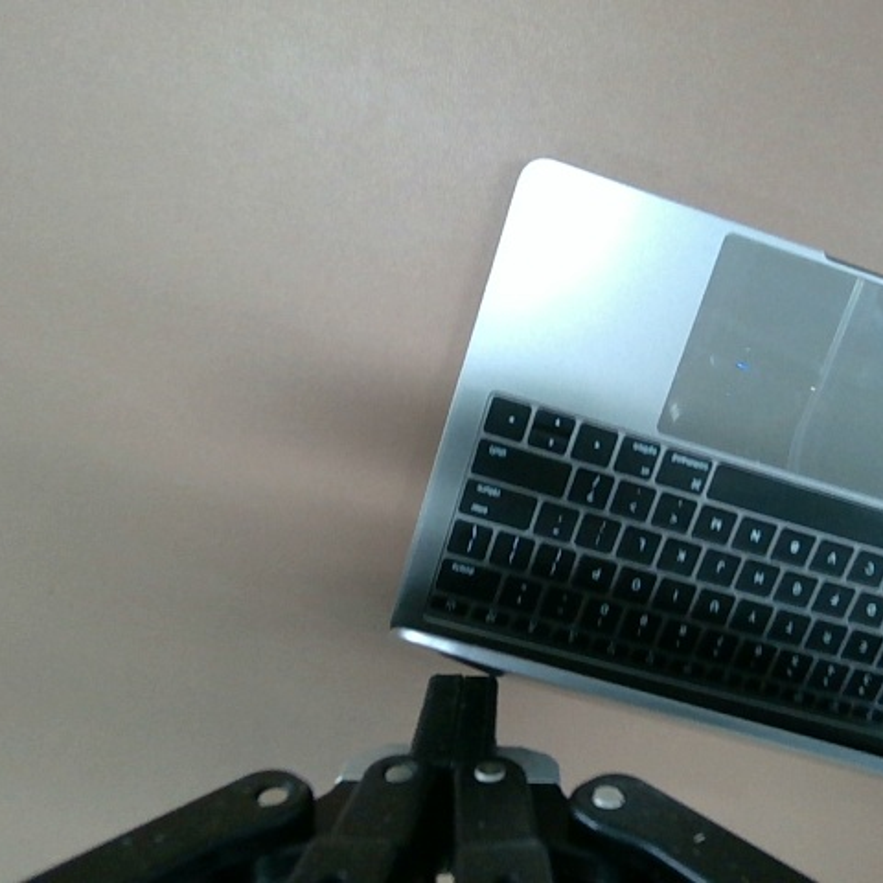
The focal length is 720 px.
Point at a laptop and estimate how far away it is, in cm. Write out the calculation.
Location: (760, 486)
Opposite edges: (702, 720), (838, 262)
Size in the image = sqrt((838 - 702)**2 + (720 - 262)**2) = 478 px
Physical size ~ 21.1 cm
Distance = focal length * physical size / size in the image = 720 * 21.1 / 478 = 31.8 cm
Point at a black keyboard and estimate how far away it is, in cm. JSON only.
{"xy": [657, 561], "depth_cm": 31.2}
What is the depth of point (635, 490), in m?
0.30
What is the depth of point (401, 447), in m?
0.30
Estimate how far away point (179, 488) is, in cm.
30.2
